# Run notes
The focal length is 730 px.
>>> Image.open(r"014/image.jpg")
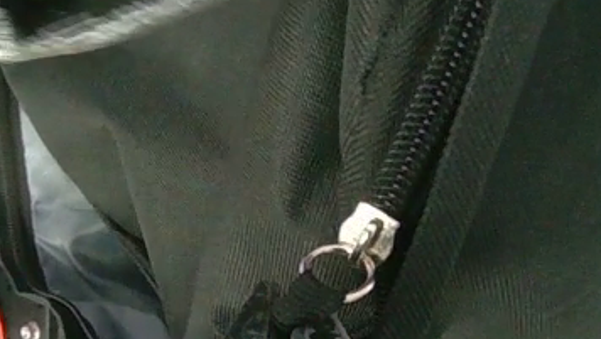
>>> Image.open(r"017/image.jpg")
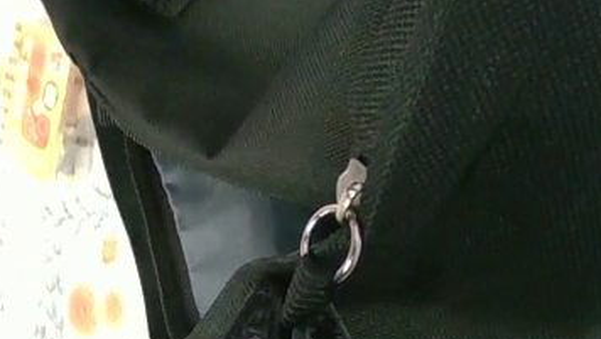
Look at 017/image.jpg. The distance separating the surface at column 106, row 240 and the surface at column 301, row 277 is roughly 37.1 centimeters.
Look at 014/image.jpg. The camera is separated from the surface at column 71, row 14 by 10.2 centimeters.
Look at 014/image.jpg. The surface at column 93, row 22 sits 10.2 centimeters from the camera.
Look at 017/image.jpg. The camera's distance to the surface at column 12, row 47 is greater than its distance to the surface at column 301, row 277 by 45.9 centimeters.
